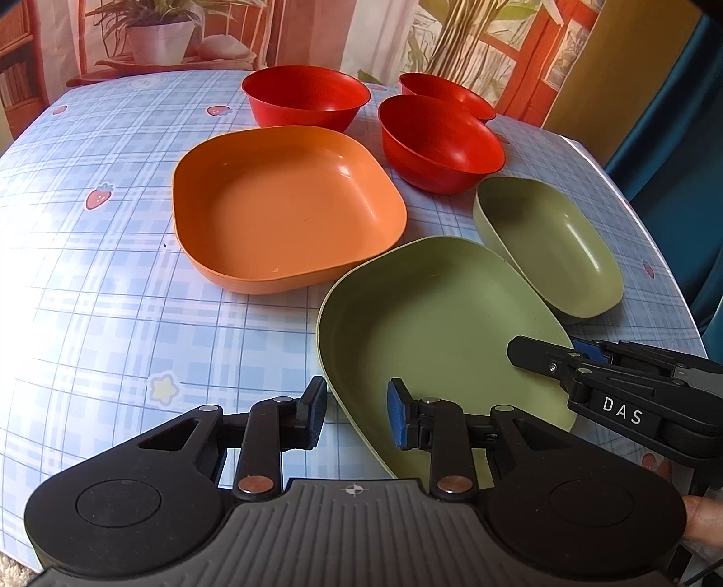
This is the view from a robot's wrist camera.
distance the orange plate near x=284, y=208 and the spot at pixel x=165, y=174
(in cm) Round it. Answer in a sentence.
The real-world distance between the orange plate near x=284, y=208 and the spot at pixel x=165, y=174 is approximately 10 cm.
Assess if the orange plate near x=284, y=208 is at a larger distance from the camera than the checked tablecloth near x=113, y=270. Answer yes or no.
Yes
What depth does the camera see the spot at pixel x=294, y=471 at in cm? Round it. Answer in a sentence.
The camera sees the spot at pixel x=294, y=471 at a depth of 14 cm.
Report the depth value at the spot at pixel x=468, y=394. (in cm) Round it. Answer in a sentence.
In camera coordinates, the spot at pixel x=468, y=394 has a depth of 17 cm.
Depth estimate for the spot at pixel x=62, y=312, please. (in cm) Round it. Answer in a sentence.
The distance between the lens and the spot at pixel x=62, y=312 is 15 cm.
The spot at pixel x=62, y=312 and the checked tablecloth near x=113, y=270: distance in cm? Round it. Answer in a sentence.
From the spot at pixel x=62, y=312 to the checked tablecloth near x=113, y=270 it is 4 cm.
